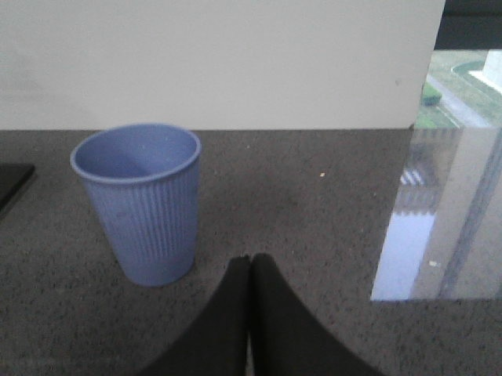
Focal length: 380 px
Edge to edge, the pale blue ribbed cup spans 6.9cm.
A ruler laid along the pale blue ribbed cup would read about 11.7cm.
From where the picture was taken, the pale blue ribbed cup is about 29.2cm away.
